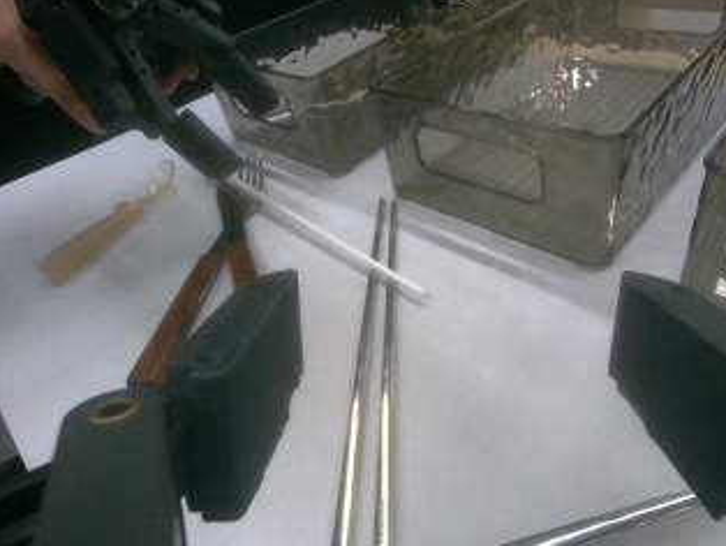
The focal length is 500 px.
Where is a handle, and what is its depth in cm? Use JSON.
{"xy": [79, 251], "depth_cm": 33.6}
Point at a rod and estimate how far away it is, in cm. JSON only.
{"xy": [347, 475], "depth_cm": 19.7}
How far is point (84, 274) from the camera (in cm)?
32.9
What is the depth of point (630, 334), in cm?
9.5
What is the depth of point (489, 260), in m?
0.28
